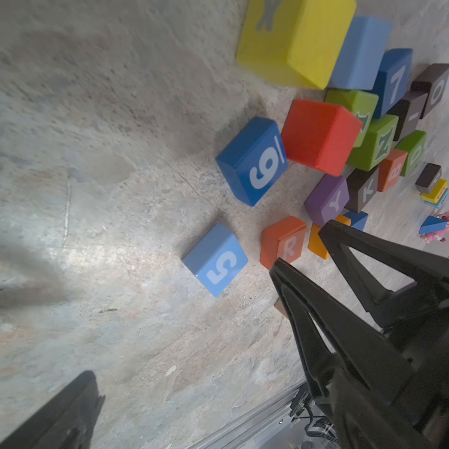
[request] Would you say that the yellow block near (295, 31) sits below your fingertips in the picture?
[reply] no
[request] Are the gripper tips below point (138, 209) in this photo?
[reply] yes
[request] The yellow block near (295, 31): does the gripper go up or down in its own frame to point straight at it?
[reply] up
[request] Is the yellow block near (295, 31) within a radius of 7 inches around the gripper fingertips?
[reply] yes
